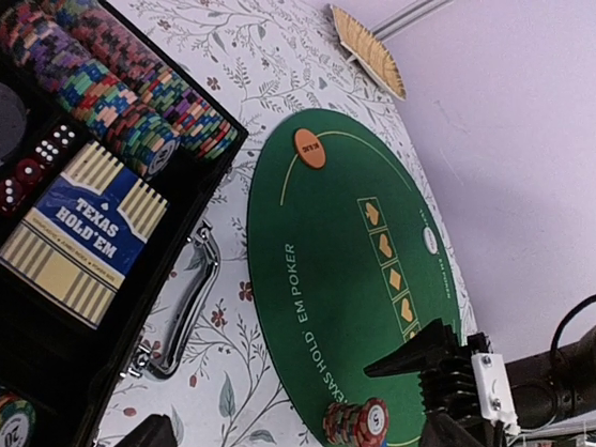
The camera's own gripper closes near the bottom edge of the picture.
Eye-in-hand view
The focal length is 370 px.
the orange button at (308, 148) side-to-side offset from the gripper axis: Right: 1.1 cm
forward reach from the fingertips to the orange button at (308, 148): 34.3 cm
